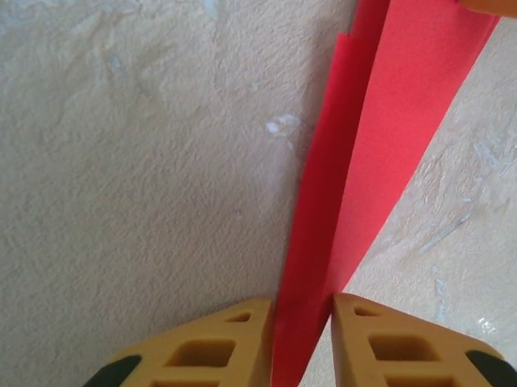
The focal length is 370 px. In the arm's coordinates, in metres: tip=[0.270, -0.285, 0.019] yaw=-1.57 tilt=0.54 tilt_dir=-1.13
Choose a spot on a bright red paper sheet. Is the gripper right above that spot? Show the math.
Bright red paper sheet: pixel (414, 44)
Going straight down, the gripper lands at: (299, 310)
Offset right in the picture ~ 0.031 m
Offset up in the picture ~ 0.067 m
Picture right, in the arm's axes = (cos(yaw), sin(yaw)) = (cos(-1.57), sin(-1.57)) = (0.001, -1.000)
Picture up, in the arm's axes = (-sin(yaw), cos(yaw)) = (1.000, 0.001)
Move = offset right * picture right + offset up * picture up = 0.031 * (0.001, -1.000) + 0.067 * (1.000, 0.001) = (0.067, -0.031) m
Goal = tip + move = (0.270, -0.285) + (0.067, -0.031) = (0.337, -0.316) m
Distance to move = sqrt(0.067**2 + (-0.031)**2) = 0.074 m
Lined up (within 0.02 m)? 0.074 >= 0.02, so no
